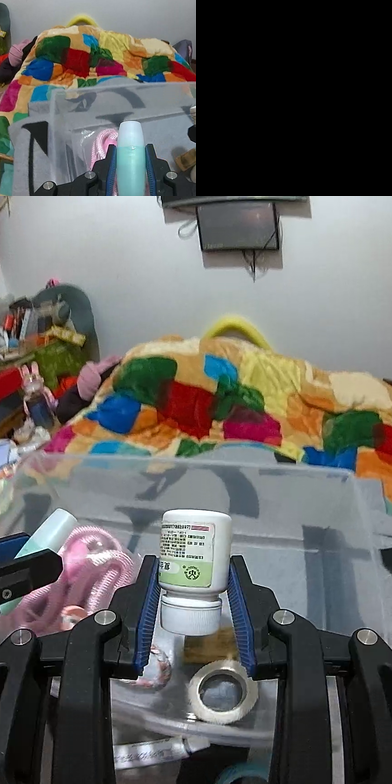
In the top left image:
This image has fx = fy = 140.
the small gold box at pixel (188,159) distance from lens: 15.2 centimetres
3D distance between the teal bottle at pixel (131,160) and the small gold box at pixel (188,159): 11.8 centimetres
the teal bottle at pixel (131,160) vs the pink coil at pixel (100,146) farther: the pink coil
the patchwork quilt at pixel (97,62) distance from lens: 65.2 centimetres
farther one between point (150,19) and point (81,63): point (150,19)
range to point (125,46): 72.2 centimetres
